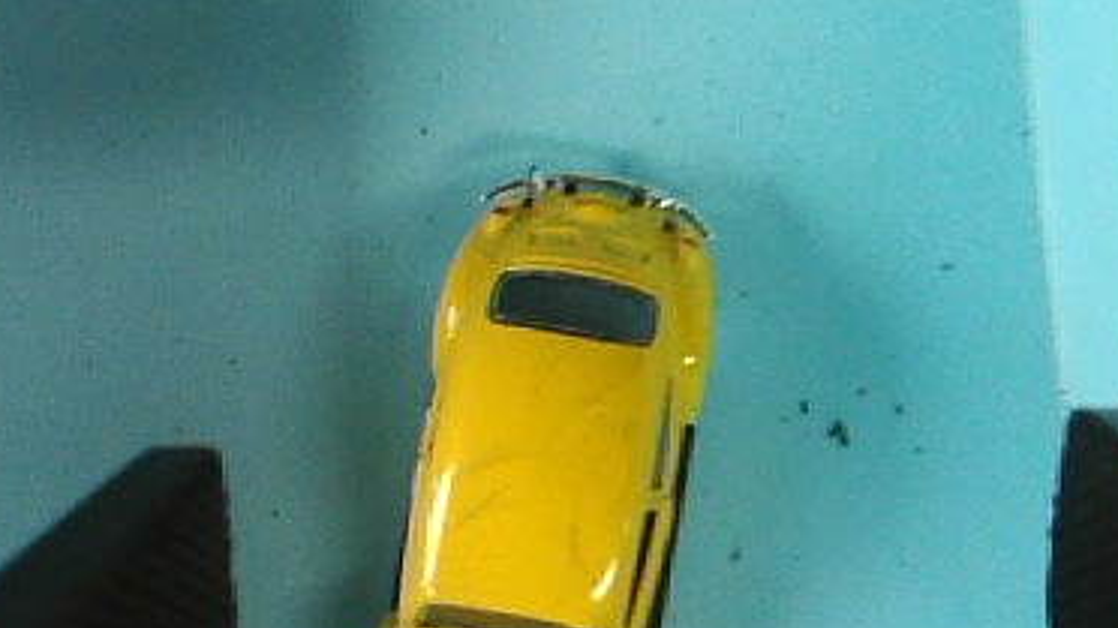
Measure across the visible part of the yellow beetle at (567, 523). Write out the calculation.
Actual span ≈ 4.1 cm
Opposite edges: (414, 491), (676, 546)
Span in the image = sqrt((676 - 414)^2 + (546 - 491)^2) = 268 px
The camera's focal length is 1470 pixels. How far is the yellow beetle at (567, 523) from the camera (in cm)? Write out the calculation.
Depth = focal length * actual span / span in the image = 1470 * 4.1 / 268 = 22.5 cm
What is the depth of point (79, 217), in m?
0.267
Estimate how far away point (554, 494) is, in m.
0.223
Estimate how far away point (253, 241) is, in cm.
26.6
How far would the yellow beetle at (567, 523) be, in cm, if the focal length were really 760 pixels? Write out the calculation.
Depth = focal length * actual span / span in the image = 760 * 4.1 / 268 = 11.6 cm
